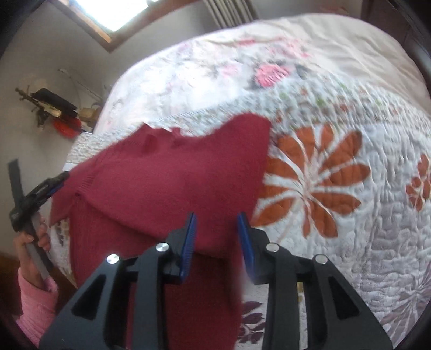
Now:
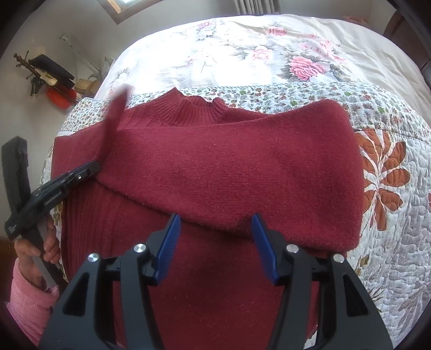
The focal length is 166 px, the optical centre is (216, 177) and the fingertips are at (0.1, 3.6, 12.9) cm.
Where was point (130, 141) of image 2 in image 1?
[106, 173]
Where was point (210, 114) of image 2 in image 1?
[167, 143]
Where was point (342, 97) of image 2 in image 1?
[276, 101]
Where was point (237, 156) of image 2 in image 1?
[160, 179]
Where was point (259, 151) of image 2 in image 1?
[175, 174]
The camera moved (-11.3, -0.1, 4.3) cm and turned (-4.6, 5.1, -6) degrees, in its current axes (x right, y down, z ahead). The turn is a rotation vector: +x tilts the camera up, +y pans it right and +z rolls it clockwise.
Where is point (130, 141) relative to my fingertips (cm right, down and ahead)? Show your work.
Match in image 1: (106, 173)
Lens distortion: too large to triangulate
Estimated depth ≈ 20.4 cm
Right of the camera ≈ -11.9 cm
Down from the camera ≈ -4.9 cm
Offset = (right, down, depth) - fingertips = (-11.9, -4.9, 20.4) - (0.1, 3.6, 12.9) = (-12.0, -8.5, 7.5) cm
If I closed now, would that point be between the fingertips? no
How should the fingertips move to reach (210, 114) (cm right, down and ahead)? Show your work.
Match in image 1: (167, 143)
Lens distortion: small
Without the rotation = (167, 143) rotated by (4.6, -5.1, 6) degrees = (154, 122)
Shift in x = 154 - 210 = -56 px
Pixels from centre = 154 - 216 = -62 px
Depth = (focal length * move right - pixels from centre * move ahead) / shift = (166 * (-11.3) - (-62) * 4.3) / (-56) = (-1875.8 - (-266.6)) / (-56) = -1609.2 / (-56) = 28.7 cm
Right of the camera ≈ -1.2 cm
Down from the camera ≈ -11.4 cm
Offset = (right, down, depth) - fingertips = (-1.2, -11.4, 28.7) - (0.1, 3.6, 12.9) = (-1.3, -15.0, 15.8) cm
If I closed now, would that point be between the fingertips? no
